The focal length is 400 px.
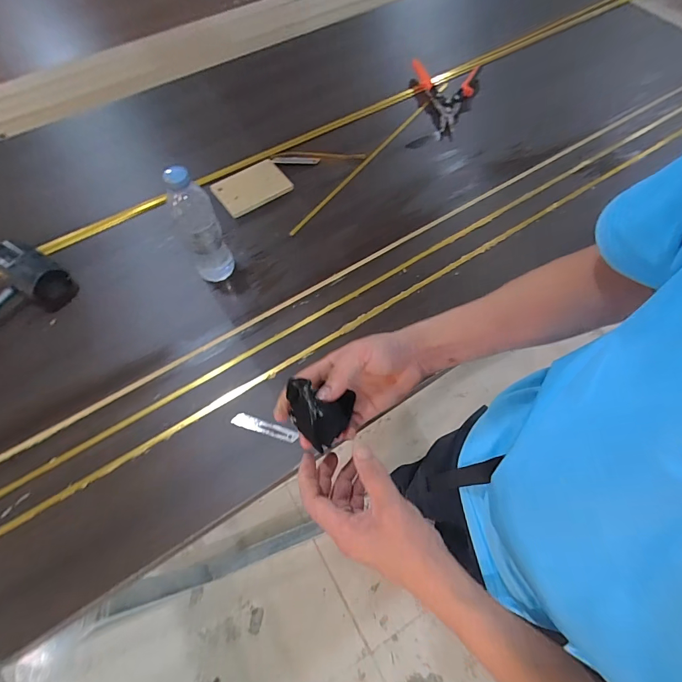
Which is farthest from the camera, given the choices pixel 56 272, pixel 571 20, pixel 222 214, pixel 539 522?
pixel 571 20

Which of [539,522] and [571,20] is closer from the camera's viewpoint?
[539,522]

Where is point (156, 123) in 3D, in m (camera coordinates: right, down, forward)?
(-0.426, -0.503, 0.916)

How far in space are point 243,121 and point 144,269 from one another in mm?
455

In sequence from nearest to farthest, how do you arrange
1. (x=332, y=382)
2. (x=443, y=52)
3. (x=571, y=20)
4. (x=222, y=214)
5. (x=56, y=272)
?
(x=332, y=382) → (x=56, y=272) → (x=222, y=214) → (x=571, y=20) → (x=443, y=52)

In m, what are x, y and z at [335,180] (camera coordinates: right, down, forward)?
(-0.011, -0.336, 0.830)

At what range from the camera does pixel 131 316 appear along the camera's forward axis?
680 mm

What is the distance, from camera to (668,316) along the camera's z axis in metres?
0.251

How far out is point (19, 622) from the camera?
0.479m

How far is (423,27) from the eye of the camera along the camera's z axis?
116.3 cm

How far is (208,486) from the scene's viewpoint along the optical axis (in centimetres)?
56.6

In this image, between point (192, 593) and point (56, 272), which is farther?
point (192, 593)

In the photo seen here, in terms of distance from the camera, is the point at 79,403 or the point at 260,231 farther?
the point at 260,231

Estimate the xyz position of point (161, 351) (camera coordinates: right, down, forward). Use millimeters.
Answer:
(-296, 18, 652)

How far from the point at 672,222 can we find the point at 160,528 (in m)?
0.640

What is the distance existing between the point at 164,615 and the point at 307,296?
1.119m

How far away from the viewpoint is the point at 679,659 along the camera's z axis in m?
0.213

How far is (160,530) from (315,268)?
478 millimetres

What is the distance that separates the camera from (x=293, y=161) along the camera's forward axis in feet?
2.791

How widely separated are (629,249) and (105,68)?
5.977 feet

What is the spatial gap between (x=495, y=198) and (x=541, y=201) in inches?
3.71

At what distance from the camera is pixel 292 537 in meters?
1.288

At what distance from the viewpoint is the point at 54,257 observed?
0.710 metres
